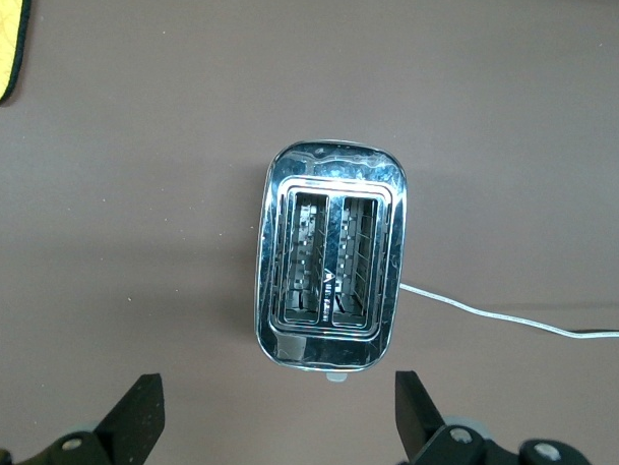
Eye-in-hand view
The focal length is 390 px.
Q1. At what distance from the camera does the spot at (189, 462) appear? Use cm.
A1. 61.9 centimetres.

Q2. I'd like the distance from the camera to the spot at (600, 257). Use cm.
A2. 60.9 centimetres.

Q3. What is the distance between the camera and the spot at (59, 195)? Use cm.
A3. 58.1 centimetres.

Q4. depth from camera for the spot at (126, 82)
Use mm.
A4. 576 millimetres.

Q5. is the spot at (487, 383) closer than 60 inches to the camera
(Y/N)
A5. Y.

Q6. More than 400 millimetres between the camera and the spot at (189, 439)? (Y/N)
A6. Y.

